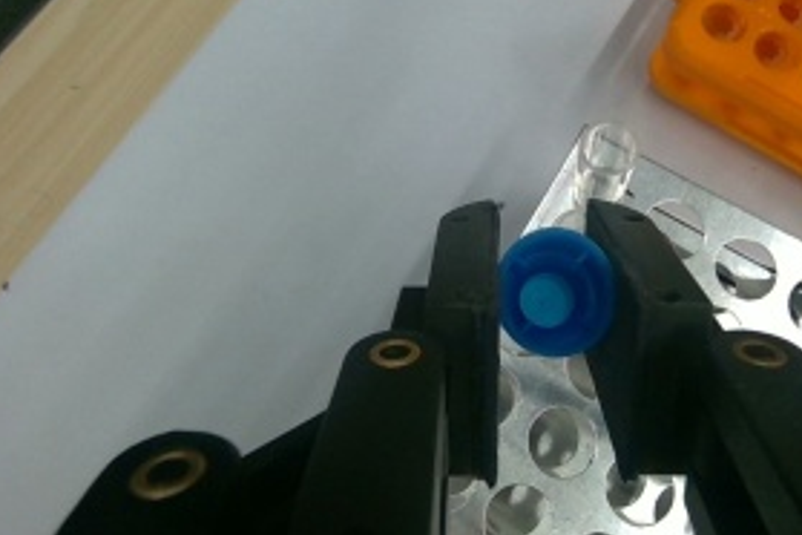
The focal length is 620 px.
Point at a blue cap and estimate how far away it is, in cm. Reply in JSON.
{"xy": [556, 277], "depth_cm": 8.9}
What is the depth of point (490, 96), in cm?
28.1
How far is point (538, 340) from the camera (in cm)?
8.9
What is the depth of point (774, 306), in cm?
18.0
